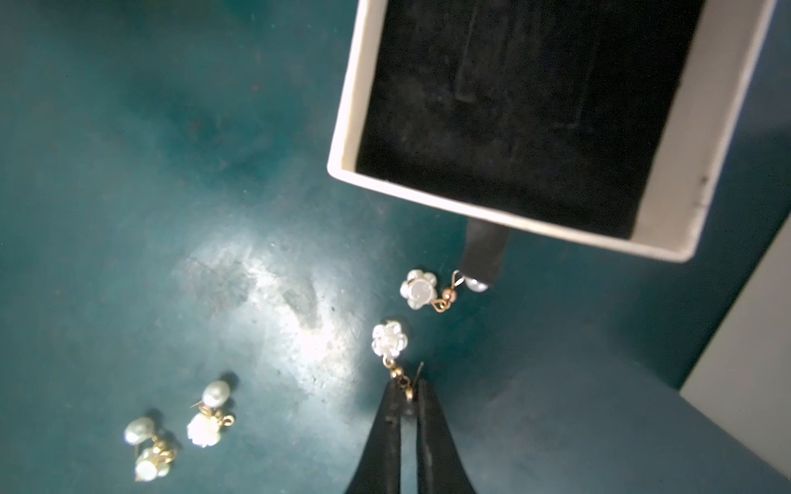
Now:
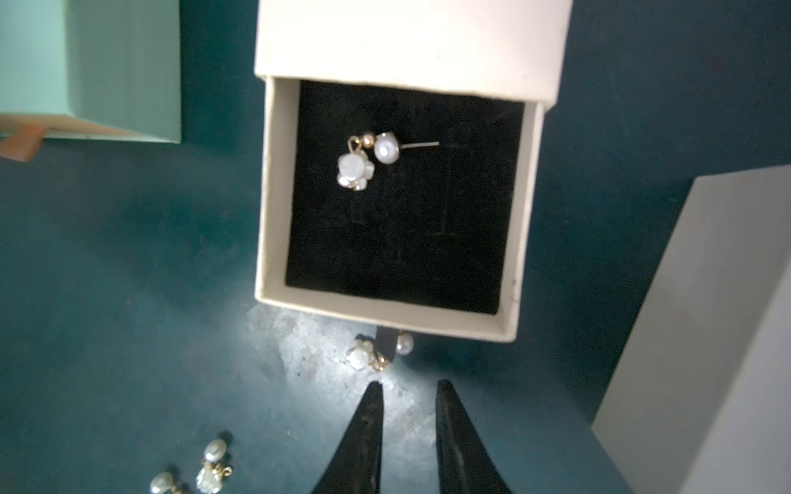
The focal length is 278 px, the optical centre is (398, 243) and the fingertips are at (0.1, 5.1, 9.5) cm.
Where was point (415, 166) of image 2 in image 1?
[553, 30]
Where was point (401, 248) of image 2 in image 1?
[517, 142]
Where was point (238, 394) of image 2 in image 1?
[251, 328]
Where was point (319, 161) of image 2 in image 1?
[422, 3]
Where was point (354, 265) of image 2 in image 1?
[453, 155]
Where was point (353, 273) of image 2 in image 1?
[449, 167]
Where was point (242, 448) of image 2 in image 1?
[249, 393]
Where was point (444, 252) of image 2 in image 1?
[574, 154]
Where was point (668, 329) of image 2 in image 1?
out of view
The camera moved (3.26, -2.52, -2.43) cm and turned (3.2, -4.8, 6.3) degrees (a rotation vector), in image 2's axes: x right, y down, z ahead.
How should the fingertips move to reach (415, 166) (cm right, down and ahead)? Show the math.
In image 1: (553, 30)
Lens distortion: small
With the camera's turn undone = (553, 30) rotated by (-3.2, 4.8, -6.3) degrees = (553, 28)
Disparity in x = 553 - 415 = 138 px
Pixels from centre = 553 - 398 = 155 px
Depth = (focal length * move right - pixels from centre * move ahead) / disparity = (278 * 3.26 - 155 * (-2.43)) / 138 = (906.28 - (-376.65)) / 138 = 1282.93 / 138 = 9.3 cm
Right of the camera ≈ 0.6 cm
Down from the camera ≈ -2.4 cm
Offset = (right, down, depth) - fingertips = (0.6, -2.4, 9.3) - (0.1, 5.1, 9.5) = (0.5, -7.5, -0.2) cm
Between the fingers? no
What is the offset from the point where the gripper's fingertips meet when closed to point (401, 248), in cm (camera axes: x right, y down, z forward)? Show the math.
In image 1: (517, 142)
Lens distortion: small
With the camera's turn undone = (517, 142) rotated by (-3.2, 4.8, -6.3) degrees = (531, 142)
Disparity in x = 531 - 401 = 130 px
Pixels from centre = 531 - 398 = 133 px
Depth = (focal length * move right - pixels from centre * move ahead) / disparity = (278 * 3.26 - 133 * (-2.43)) / 130 = (906.28 - (-323.19)) / 130 = 1229.47 / 130 = 9.5 cm
Right of the camera = (x - centre x) * depth / focal length = (401 - 398) * 9.5 / 278 = 0.1 cm
Down from the camera = (y - centre y) * depth / focal length = (248 - 243) * 9.5 / 278 = 0.2 cm
Offset = (right, down, depth) - fingertips = (0.1, 0.2, 9.5) - (0.1, 5.1, 9.5) = (0.0, -4.9, 0.0) cm
Between the fingers? no
